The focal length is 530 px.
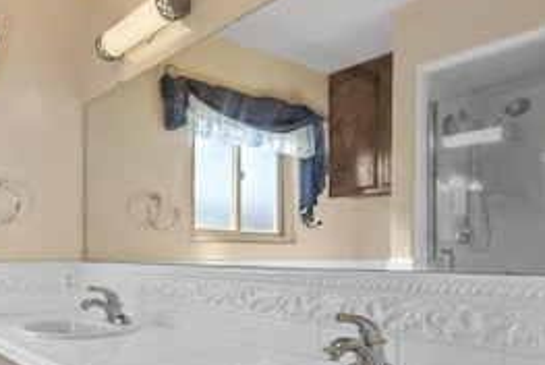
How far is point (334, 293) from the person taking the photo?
125 cm

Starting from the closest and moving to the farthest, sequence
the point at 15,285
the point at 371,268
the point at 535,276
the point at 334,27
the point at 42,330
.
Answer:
the point at 535,276, the point at 371,268, the point at 334,27, the point at 42,330, the point at 15,285

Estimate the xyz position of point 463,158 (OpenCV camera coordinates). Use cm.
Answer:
(38, -4, 110)

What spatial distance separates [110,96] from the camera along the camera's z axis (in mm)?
2338

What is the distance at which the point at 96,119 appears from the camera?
2.43 m

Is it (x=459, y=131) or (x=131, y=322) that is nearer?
(x=459, y=131)

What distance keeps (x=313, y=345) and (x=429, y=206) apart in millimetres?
441

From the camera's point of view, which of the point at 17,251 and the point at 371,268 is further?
the point at 17,251

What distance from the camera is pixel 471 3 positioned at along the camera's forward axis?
1.14 m

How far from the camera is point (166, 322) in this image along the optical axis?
5.94 feet

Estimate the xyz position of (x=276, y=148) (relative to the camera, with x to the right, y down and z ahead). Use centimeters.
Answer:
(1, -9, 158)

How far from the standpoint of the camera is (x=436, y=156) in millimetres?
1148

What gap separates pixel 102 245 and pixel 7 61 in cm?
90

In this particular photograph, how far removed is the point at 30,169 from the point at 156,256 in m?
0.80

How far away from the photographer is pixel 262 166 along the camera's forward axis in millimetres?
1629

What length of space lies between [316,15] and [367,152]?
43 cm

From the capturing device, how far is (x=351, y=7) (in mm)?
1395

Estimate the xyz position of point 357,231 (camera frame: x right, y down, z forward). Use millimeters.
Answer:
(201, 128, 1283)

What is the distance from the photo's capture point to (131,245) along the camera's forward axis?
2137mm

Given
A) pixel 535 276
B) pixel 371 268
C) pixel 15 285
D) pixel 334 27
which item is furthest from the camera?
pixel 15 285

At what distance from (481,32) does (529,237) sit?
0.41 metres

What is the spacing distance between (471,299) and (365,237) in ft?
1.01

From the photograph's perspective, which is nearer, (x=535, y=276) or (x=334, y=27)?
(x=535, y=276)
